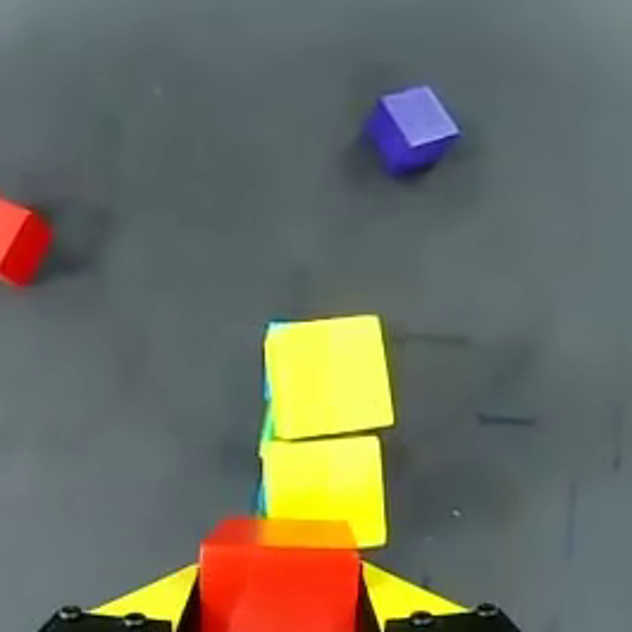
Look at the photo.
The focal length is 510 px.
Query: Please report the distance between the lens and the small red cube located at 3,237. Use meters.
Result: 0.180 m
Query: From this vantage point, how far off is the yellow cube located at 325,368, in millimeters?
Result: 131 mm
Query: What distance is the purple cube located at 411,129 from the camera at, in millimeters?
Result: 205 mm
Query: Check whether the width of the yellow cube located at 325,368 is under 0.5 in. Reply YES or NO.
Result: NO
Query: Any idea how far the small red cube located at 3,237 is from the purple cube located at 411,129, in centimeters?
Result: 18.6 cm
